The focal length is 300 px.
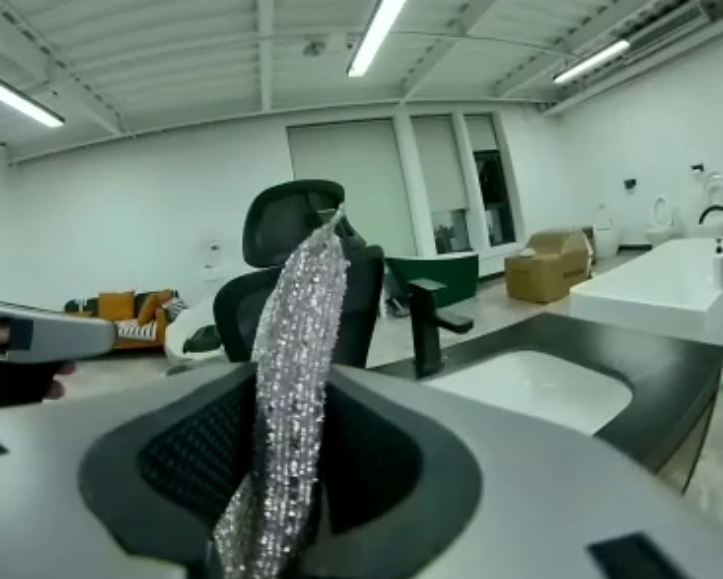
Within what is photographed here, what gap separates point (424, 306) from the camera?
616 millimetres

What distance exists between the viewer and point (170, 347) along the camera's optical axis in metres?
2.434

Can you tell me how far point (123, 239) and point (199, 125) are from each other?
176.7cm

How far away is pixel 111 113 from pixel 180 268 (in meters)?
2.087

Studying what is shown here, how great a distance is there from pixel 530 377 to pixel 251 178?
3.456m

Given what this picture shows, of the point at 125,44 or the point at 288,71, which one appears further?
the point at 288,71

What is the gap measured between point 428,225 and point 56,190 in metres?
5.110

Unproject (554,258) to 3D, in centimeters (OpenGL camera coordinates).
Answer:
(196.7, 23.1, -290.5)

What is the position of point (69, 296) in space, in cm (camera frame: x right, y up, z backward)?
(-365.7, -30.2, -274.5)

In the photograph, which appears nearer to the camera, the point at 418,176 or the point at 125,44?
the point at 125,44

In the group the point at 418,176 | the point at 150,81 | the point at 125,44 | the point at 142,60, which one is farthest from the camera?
the point at 418,176

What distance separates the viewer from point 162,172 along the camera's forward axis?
2891mm

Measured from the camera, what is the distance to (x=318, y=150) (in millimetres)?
3546

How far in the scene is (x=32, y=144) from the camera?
2111 mm

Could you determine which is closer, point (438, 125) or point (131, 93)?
point (131, 93)

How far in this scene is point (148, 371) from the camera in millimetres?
2350

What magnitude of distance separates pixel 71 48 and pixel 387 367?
308.4cm

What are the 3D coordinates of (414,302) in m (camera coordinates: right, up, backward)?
(0.109, -0.027, -0.632)

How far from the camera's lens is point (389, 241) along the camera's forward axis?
4.000m

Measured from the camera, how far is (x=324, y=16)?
1.816 meters

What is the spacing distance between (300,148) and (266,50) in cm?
157.9

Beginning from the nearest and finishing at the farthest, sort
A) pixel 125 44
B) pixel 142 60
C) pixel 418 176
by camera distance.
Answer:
1. pixel 125 44
2. pixel 142 60
3. pixel 418 176

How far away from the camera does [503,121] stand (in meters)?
4.093
